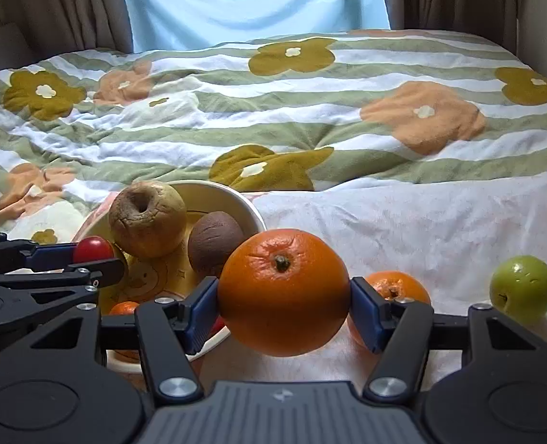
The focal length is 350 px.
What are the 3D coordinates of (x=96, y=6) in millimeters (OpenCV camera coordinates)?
(-765, -902, 1184)

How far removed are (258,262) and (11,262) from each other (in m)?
0.201

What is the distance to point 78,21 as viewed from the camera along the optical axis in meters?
1.190

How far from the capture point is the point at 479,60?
0.885m

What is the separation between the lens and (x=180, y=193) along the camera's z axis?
0.351 meters

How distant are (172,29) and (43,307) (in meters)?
1.585

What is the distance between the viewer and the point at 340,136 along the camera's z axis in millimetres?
729

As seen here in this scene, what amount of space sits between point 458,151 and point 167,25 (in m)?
1.343

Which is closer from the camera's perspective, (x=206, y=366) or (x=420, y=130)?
(x=206, y=366)

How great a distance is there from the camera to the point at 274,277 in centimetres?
12.4

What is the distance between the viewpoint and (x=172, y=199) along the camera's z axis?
304 mm

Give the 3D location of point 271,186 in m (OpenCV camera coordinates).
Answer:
(-0.004, -0.064, 0.641)

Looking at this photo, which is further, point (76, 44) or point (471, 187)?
point (76, 44)

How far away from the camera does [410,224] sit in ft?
1.020

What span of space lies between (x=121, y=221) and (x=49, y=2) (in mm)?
1472

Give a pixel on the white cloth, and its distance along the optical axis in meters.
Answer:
[469, 221], 0.301 meters

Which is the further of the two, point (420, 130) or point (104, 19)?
point (104, 19)

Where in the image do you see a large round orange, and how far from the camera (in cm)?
[283,291], 12.2 cm

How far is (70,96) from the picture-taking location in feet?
3.421
